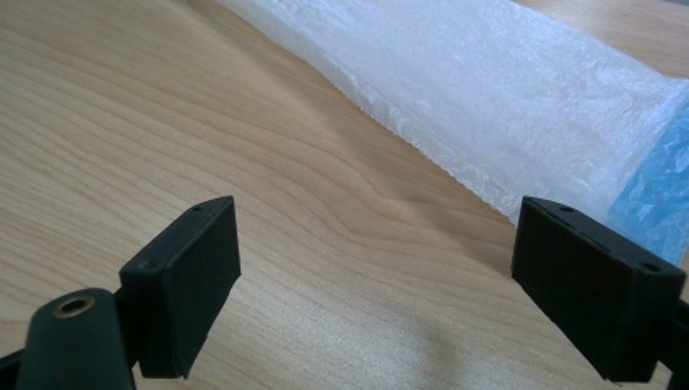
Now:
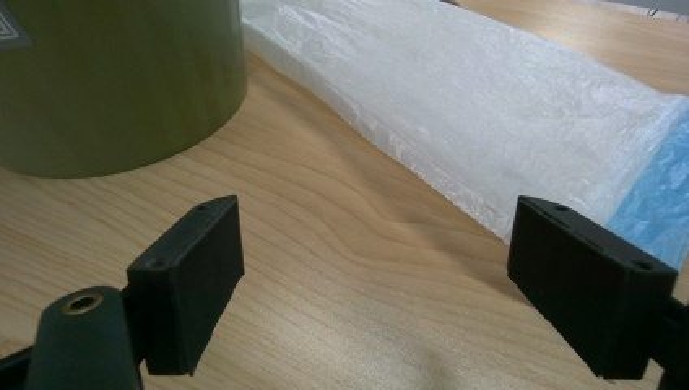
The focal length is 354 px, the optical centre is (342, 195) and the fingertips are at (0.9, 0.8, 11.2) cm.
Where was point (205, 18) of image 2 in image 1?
out of view
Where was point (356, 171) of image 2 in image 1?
[353, 146]
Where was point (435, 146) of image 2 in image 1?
[437, 121]
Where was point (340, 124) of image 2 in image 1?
[336, 97]
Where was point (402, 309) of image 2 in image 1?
[399, 290]
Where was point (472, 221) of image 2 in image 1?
[475, 199]
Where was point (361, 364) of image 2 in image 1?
[356, 346]
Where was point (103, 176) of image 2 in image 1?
[81, 144]
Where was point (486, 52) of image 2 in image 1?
[490, 27]
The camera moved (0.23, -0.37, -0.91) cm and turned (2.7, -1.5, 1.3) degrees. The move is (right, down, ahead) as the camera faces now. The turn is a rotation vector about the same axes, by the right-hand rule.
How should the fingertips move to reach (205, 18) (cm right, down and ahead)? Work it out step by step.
In image 1: out of view, so can't triangulate
Depth ≈ 17.6 cm
Right of the camera = (x - centre x) * depth / focal length = (205 - 342) * 17.6 / 354 = -6.8 cm
Down from the camera = (y - centre y) * depth / focal length = (18 - 195) * 17.6 / 354 = -8.8 cm
From the fingertips = (right, down, depth) - fingertips = (-6.8, -8.8, 17.6) - (0.9, 0.8, 11.2) = (-7.7, -9.6, 6.4) cm
Between the fingers? no
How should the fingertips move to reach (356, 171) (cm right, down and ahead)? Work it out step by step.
In image 1: (353, 146)
Lens distortion: small
Corrected for the turn = (353, 146) rotated by (-2.7, 1.5, -1.3) degrees = (361, 163)
Disparity in y = 163 - 171 = -8 px, too small to triangulate
Depth ≈ 20.0 cm
Right of the camera = (x - centre x) * depth / focal length = (356 - 342) * 20.0 / 354 = 0.8 cm
Down from the camera = (y - centre y) * depth / focal length = (171 - 195) * 20.0 / 354 = -1.4 cm
From the fingertips = (right, down, depth) - fingertips = (0.8, -1.4, 20.0) - (0.9, 0.8, 11.2) = (-0.1, -2.2, 8.8) cm
Between the fingers? no
